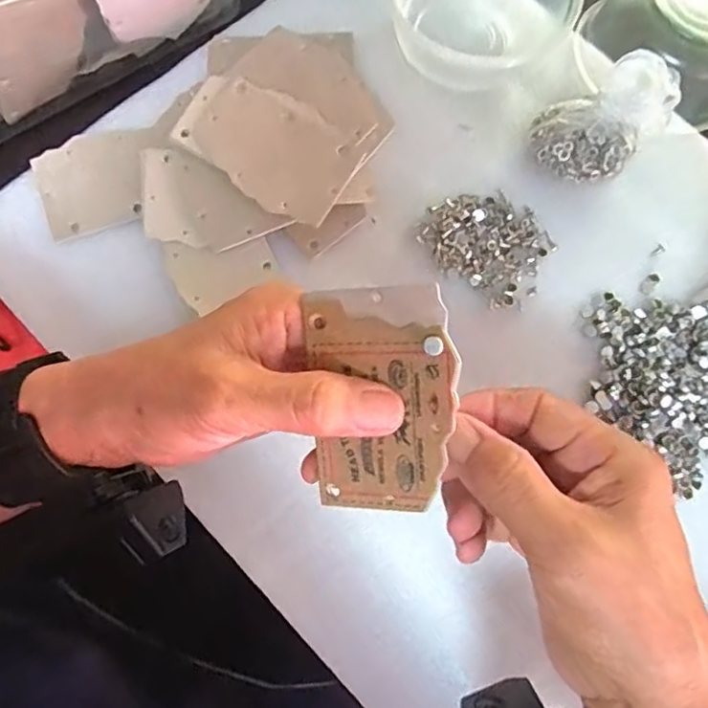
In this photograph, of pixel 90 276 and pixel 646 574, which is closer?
pixel 646 574

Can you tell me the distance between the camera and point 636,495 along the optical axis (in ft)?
0.66

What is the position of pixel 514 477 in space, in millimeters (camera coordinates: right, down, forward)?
(54, 42, 200)

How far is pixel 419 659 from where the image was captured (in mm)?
285

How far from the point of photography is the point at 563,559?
191 millimetres

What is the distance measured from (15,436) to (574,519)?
8.29 inches

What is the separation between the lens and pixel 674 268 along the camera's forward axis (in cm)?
34.2

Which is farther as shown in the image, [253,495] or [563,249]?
[563,249]

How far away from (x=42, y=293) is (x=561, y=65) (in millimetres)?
345

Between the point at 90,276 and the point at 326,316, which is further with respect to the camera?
the point at 90,276

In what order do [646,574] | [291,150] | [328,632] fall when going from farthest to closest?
[291,150]
[328,632]
[646,574]

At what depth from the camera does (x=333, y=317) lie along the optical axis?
0.22 m

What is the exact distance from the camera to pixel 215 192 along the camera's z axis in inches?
12.82

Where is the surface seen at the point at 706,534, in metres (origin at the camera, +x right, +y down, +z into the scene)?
(0.183, 0.093, 0.305)

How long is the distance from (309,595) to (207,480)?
0.254 ft

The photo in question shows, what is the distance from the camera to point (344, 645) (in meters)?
0.29

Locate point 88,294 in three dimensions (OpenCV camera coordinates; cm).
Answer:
(-14.8, -3.3, 32.8)

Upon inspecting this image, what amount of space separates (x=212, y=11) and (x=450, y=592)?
37.9 centimetres

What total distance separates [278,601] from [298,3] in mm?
361

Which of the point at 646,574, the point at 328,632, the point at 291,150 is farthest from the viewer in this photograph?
the point at 291,150

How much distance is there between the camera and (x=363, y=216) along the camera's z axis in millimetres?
341

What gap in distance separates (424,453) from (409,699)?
0.15 metres

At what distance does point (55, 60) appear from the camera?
34.0 cm
